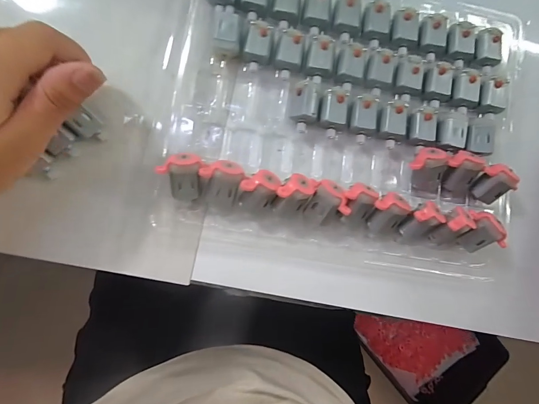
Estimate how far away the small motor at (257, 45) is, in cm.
21.4
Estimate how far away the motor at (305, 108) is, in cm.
21.3
